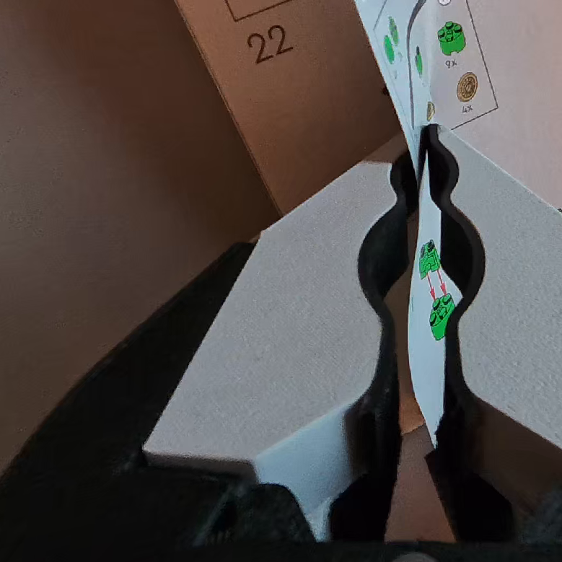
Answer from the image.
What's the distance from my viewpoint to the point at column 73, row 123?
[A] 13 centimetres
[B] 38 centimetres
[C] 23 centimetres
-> A
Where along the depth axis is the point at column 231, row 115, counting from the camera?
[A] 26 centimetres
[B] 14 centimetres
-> B
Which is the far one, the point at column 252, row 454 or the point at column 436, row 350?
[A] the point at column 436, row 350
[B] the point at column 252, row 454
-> A
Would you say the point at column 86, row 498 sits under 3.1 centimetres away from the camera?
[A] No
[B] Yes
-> A
